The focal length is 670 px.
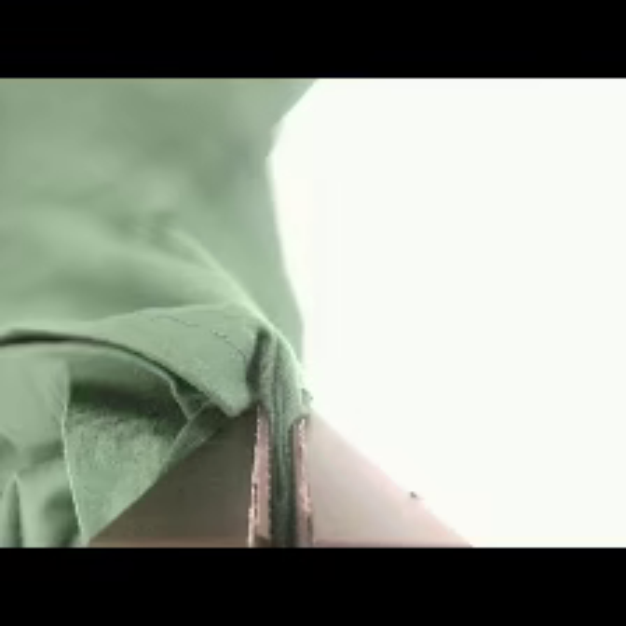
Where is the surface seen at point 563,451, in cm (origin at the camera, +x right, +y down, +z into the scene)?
(16.4, 7.7, 40.6)

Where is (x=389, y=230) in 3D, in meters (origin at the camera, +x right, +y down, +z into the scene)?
(0.051, -0.049, 0.350)

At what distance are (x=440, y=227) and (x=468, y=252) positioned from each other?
0.02 metres

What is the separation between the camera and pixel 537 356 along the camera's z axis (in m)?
0.39

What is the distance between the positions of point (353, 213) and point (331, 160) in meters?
0.03

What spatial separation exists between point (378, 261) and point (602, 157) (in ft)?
0.47

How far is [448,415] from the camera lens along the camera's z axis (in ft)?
1.26

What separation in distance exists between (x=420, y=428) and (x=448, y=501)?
0.155 ft

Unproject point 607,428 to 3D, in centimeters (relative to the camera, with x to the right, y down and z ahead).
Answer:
(19.5, 6.5, 41.4)

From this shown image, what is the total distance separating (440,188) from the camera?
352mm

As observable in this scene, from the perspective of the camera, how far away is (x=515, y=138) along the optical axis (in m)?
0.35

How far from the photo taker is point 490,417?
0.39 meters

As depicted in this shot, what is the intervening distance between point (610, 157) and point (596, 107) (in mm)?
29

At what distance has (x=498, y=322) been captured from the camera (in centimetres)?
38.4

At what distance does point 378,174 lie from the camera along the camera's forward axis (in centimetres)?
34.1

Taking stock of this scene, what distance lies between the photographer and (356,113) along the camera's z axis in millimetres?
330

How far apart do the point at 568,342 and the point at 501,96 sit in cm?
14.9

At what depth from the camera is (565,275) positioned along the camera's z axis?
1.258 feet
